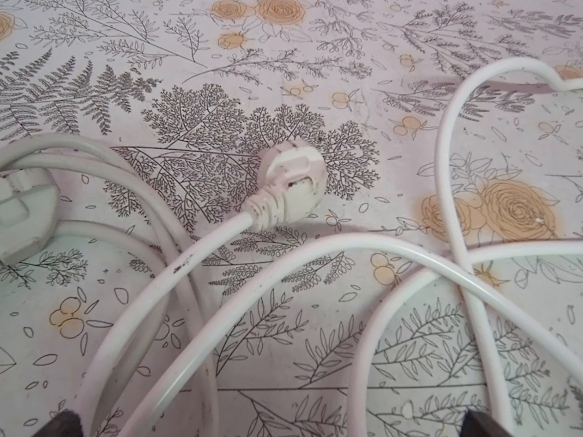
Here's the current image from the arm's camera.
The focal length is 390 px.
Estimate how far from the lens the surface at (353, 158) is. 22.9 cm.
How far is the surface at (520, 6) from where the picture was taken? 34.3 cm.
what depth is the surface at (317, 91) at 25.9 cm.
Estimate how far from the lens the surface at (373, 32) is. 30.2 cm.
Depth comparison between the surface at (136, 307) and the surface at (422, 160): which is farther? The surface at (422, 160).
Find the real distance, not the image one, between the surface at (353, 158) and the surface at (85, 421). 17.5 cm.
Q: distance between the surface at (136, 307) and the surface at (422, 160)? 17.6 cm.
Can you tell how far the surface at (85, 421) is from the camera? 11.7 cm.
